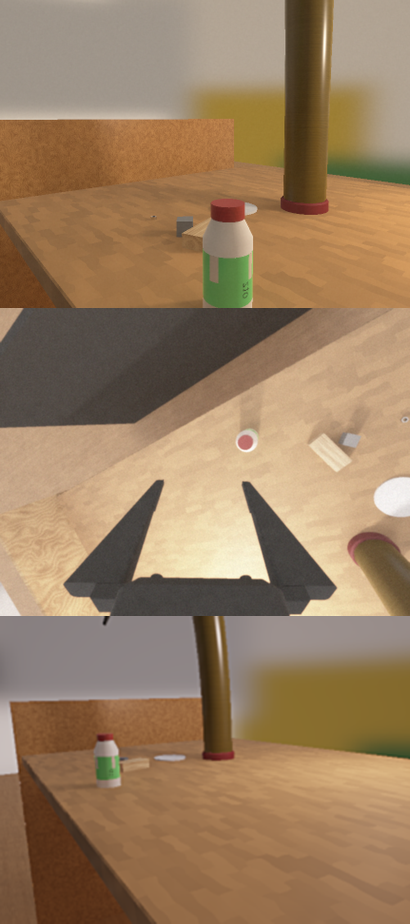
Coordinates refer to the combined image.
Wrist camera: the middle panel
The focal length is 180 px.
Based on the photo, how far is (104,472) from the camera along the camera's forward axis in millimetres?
613

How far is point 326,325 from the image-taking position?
2.930 feet

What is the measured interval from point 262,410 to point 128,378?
60.8 cm

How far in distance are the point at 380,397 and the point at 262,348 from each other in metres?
0.828

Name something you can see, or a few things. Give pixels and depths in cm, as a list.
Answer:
- coaster (394, 496): 37.2 cm
- block (329, 452): 37.6 cm
- bottle (247, 440): 34.4 cm
- nut (406, 419): 34.0 cm
- cube (349, 439): 35.8 cm

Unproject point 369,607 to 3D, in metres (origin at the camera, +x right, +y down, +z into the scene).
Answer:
(0.407, 0.359, 0.441)

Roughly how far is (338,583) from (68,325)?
2.991 feet

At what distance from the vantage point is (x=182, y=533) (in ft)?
1.861

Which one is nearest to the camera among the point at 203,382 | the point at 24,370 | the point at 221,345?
the point at 24,370

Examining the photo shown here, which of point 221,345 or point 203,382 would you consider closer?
point 221,345

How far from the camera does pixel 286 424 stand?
1.338ft

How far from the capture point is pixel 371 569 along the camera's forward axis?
13.49 inches

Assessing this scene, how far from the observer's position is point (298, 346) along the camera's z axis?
0.947 metres

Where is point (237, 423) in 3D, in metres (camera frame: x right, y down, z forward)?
(0.082, -0.096, 0.440)

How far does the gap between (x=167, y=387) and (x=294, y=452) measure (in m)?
0.833

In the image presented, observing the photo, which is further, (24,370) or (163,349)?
(163,349)

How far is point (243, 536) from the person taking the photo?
0.504 metres

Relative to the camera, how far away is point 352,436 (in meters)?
0.355
